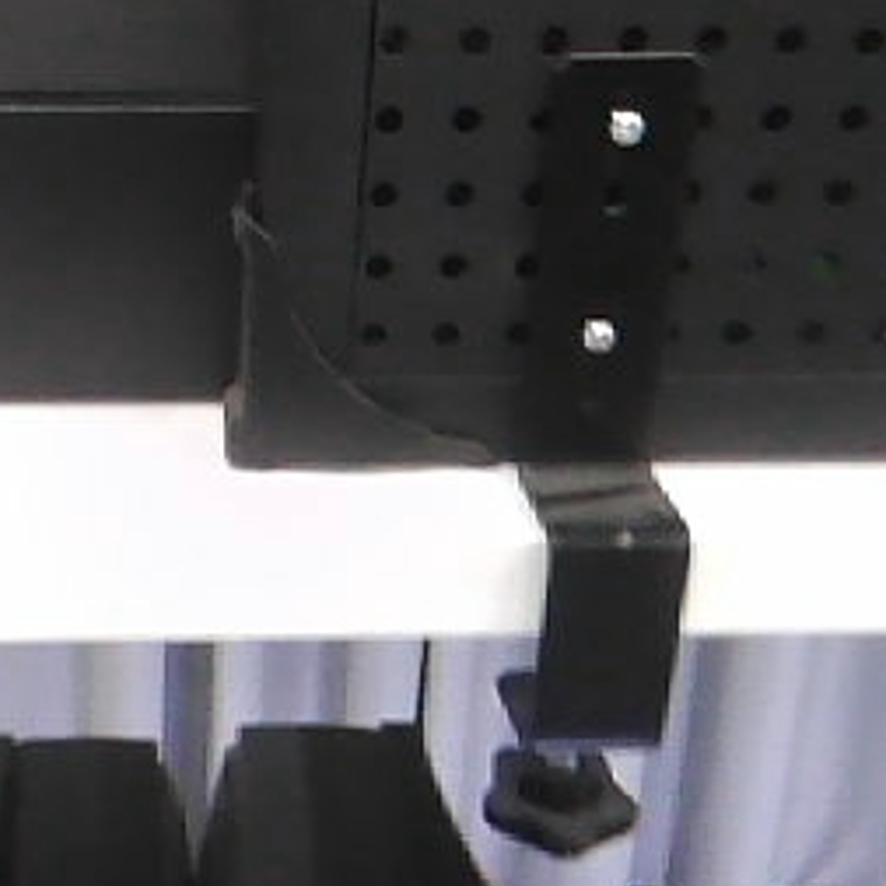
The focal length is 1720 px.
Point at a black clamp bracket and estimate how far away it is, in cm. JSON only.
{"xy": [621, 110], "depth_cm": 35.2}
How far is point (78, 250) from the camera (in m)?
0.399
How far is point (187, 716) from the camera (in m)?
1.283
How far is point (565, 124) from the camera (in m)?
0.352
